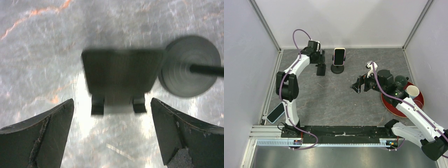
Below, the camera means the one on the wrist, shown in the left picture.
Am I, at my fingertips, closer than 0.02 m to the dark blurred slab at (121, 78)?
no
